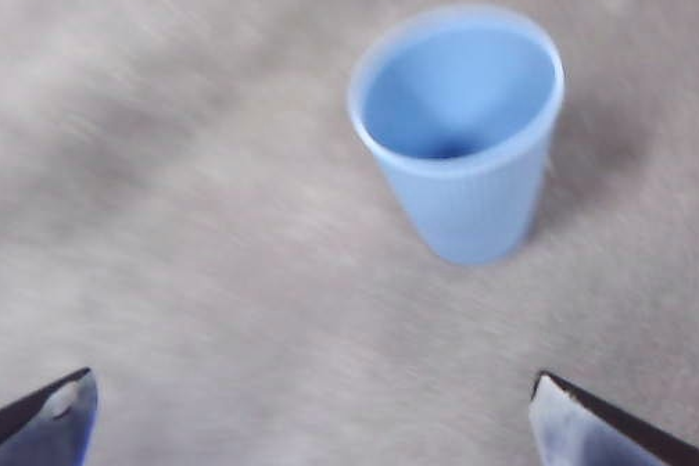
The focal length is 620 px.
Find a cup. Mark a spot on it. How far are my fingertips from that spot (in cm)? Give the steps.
Where the fingertips would meet: pixel (316, 384), depth ≈ 13.4 cm
Cup: pixel (455, 96), depth ≈ 30.3 cm
Forward = object depth - fingertip depth = 30.3 - 13.4 = 16.9 cm
Right of the fingertips ≈ 6.7 cm
Down from the fingertips ≈ -10.7 cm
Total distance = sqrt(forward^2 + right^2 + down^2) = sqrt(16.9^2 + 6.7^2 + (-10.7)^2) = 21.1 cm
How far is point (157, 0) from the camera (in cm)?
51.2
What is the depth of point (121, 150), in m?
0.441
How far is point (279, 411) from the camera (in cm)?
31.9
